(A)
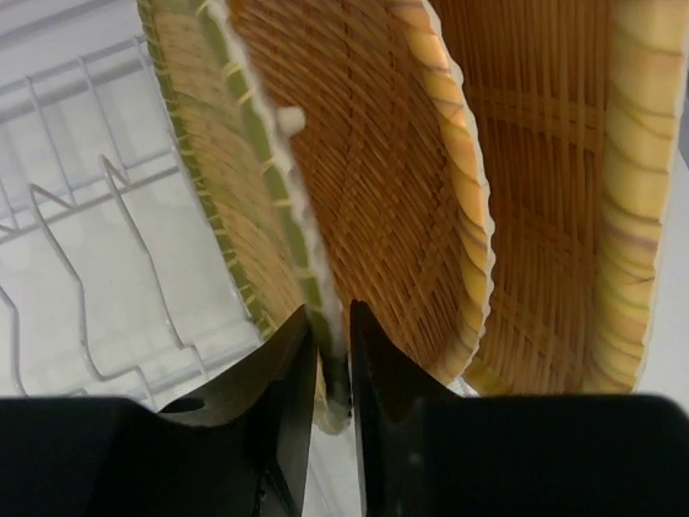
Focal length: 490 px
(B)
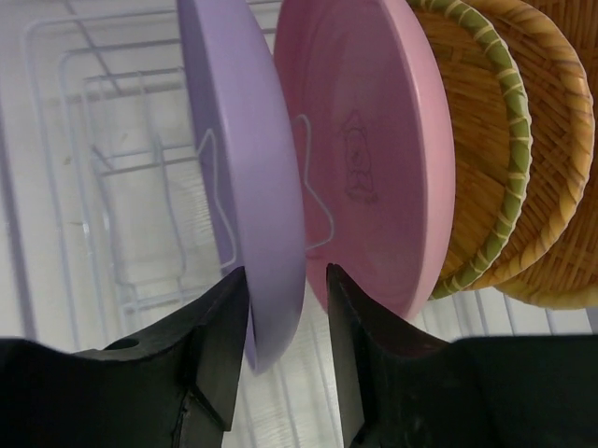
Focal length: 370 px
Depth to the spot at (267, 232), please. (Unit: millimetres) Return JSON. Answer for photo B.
{"result_mm": 115}

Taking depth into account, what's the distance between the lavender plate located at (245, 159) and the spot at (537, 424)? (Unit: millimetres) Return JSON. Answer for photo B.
{"result_mm": 92}

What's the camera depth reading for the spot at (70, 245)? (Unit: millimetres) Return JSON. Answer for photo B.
{"result_mm": 283}

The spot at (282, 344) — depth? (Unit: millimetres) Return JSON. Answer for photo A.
{"result_mm": 108}

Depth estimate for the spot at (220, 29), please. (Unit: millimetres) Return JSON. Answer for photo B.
{"result_mm": 109}

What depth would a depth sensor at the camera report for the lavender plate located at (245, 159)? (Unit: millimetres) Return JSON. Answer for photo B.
{"result_mm": 106}

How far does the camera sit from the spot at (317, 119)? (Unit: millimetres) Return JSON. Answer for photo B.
{"result_mm": 228}

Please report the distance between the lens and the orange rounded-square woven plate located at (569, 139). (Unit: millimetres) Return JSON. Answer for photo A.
{"result_mm": 100}

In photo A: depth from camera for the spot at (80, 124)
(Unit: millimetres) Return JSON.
{"result_mm": 275}

